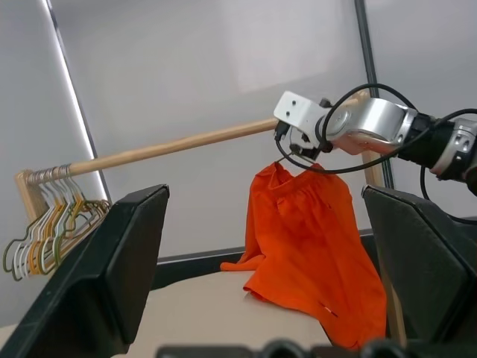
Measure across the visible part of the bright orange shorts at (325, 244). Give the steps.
Actual span ~ 23.4 cm
Edges: (288, 308), (352, 199)
Apparent span = sqrt((352 - 288)**2 + (308 - 199)**2) = 126 px
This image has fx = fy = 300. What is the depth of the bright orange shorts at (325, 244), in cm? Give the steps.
Distance = focal length * actual span / apparent span = 300 * 23.4 / 126 = 55.7 cm
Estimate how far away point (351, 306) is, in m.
0.470
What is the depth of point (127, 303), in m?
0.070
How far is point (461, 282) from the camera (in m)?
0.062
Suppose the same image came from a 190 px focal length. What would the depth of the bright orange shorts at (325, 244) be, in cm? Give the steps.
Distance = focal length * actual span / apparent span = 190 * 23.4 / 126 = 35.3 cm
